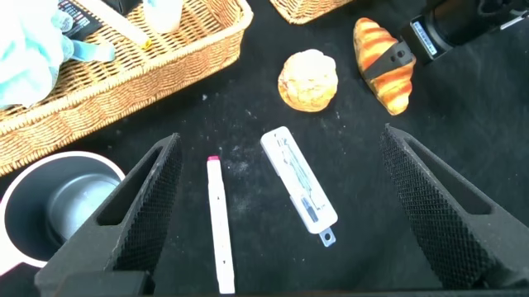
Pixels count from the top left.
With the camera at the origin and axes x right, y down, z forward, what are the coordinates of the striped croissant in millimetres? [191, -87, 368]
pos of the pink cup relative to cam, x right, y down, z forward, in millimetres [-186, 51, 245]
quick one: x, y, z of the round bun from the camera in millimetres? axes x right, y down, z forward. [57, -78, 313]
